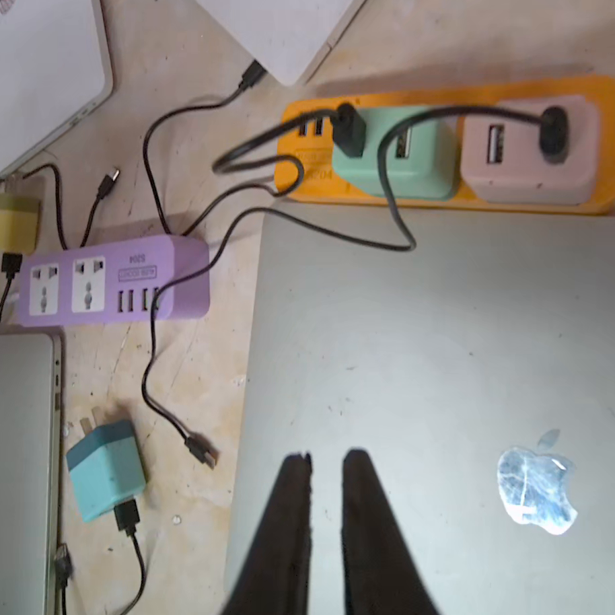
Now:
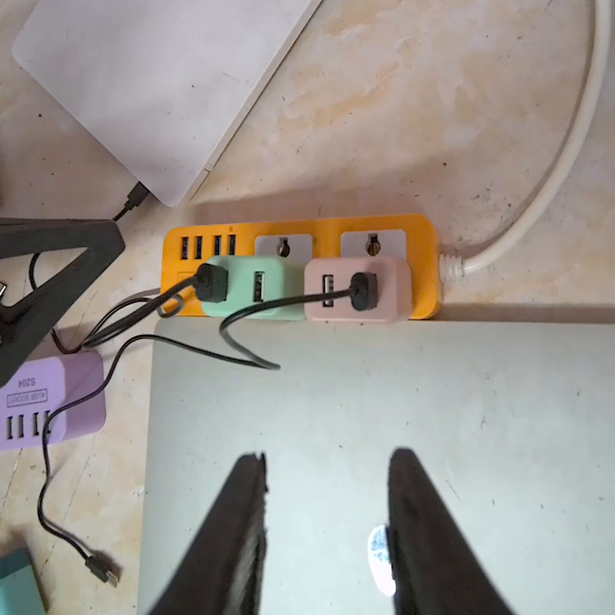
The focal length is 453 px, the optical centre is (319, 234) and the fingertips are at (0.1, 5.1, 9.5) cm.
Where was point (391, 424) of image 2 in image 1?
[538, 334]
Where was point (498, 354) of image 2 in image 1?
out of view
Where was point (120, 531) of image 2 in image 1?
[219, 418]
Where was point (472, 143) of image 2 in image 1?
out of view
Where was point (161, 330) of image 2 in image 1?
[276, 206]
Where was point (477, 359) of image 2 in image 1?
out of view
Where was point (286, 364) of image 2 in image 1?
[421, 246]
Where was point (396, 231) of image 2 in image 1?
[573, 97]
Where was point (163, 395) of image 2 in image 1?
[271, 283]
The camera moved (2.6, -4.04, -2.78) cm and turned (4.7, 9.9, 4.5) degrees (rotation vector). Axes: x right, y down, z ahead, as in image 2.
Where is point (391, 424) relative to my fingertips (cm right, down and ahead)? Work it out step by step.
Match in image 1: (538, 334)
Lens distortion: small, but non-square pixels can throw off triangulation
Estimated depth: about 23.1 cm
Right of the camera: about 3.7 cm
Down from the camera: about 9.0 cm
Offset = (right, down, depth) - fingertips = (3.7, 9.0, 23.1) - (0.1, 5.1, 9.5) = (3.6, 3.9, 13.6) cm
Is that point where the fingertips would close? no
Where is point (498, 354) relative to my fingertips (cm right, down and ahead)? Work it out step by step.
Match in image 1: out of view, so can't triangulate
Estimated depth: about 22.0 cm
Right of the camera: about 8.7 cm
Down from the camera: about 5.4 cm
Offset = (right, down, depth) - fingertips = (8.7, 5.4, 22.0) - (0.1, 5.1, 9.5) = (8.6, 0.3, 12.5) cm
Is that point where the fingertips would close? no
